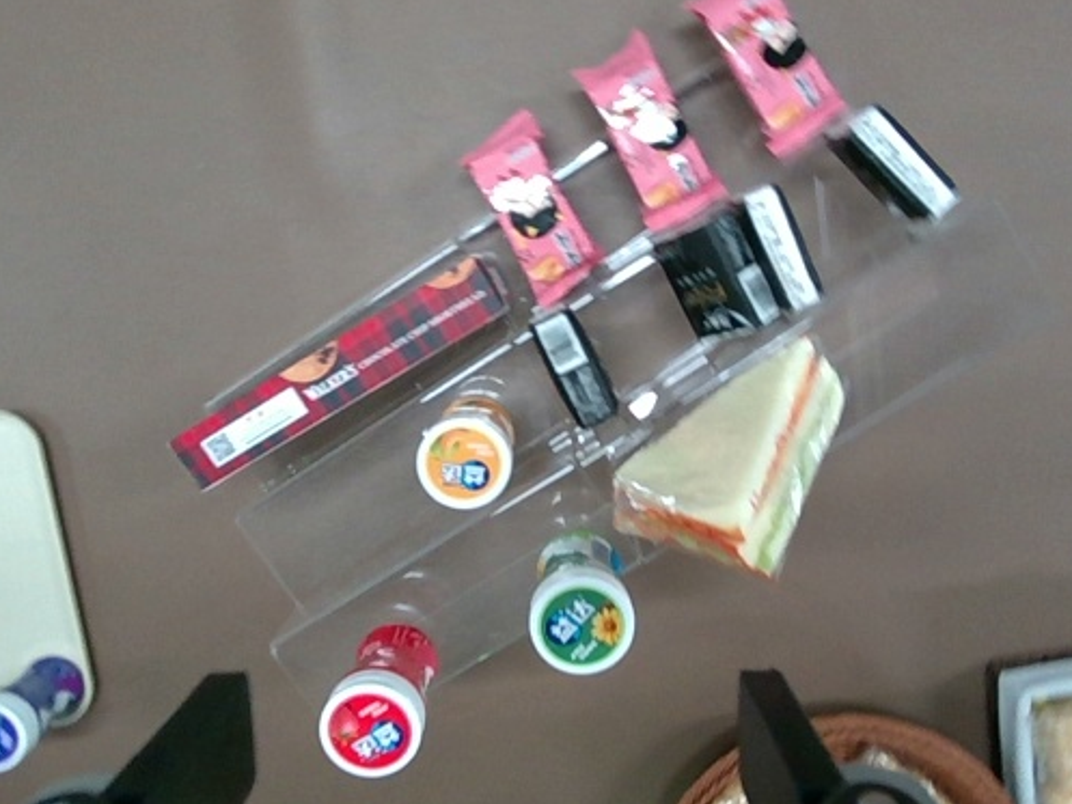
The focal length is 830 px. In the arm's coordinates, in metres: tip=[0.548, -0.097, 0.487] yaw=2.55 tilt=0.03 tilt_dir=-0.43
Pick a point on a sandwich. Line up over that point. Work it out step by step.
Sandwich: at (721, 488)
Spot straight below the gripper: (562, 403)
Gap right in the picture ≈ 0.080 m
Gap up in the picture ≈ -0.028 m
Picture right, in the arm's axes = (cos(yaw), sin(yaw)) = (cos(2.55), sin(2.55)) = (-0.830, 0.558)
Picture up, in the arm's axes = (-sin(yaw), cos(yaw)) = (-0.558, -0.830)
Move = gap right × picture right + gap up × picture up = 0.080 × (-0.830, 0.558) + (-0.028) × (-0.558, -0.830) = (-0.051, 0.068) m
Goal = tip + move = (0.548, -0.097) + (-0.051, 0.068) = (0.497, -0.029) m
Length of the move = √((-0.051)² + 0.068²) = 0.085 m
Lined up before the move (within 0.02 m)? 0.085 ≥ 0.02, so no
